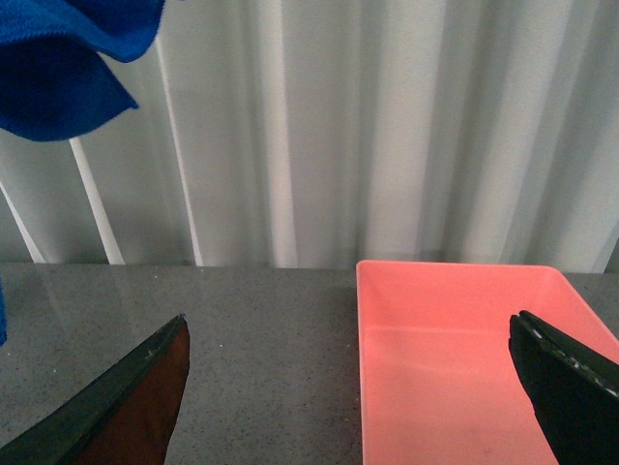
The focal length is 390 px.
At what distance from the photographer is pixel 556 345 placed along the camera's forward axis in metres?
0.08

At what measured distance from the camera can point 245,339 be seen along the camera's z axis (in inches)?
20.36

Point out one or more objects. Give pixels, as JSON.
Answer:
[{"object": "salmon-pink rectangular plastic bin", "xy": [464, 368]}]

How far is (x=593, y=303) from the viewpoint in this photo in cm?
56.0

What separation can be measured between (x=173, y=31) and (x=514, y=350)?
21.49 inches

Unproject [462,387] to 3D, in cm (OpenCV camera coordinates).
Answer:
(17.5, 17.1, 43.7)

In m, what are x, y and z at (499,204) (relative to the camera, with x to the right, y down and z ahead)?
(0.282, -0.048, 0.569)

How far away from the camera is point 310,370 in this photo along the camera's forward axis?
18.38 inches

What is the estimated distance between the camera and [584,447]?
0.250 ft

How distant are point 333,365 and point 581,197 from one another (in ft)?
1.48

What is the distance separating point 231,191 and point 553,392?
58.5 centimetres

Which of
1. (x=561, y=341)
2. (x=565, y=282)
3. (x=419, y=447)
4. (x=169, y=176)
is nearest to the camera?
(x=561, y=341)

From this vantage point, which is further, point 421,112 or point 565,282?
point 421,112

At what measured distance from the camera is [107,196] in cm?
62.2

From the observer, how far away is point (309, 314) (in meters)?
0.56

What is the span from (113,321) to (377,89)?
1.639 feet

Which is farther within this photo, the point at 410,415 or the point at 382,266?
the point at 382,266

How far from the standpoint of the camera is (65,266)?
689 mm
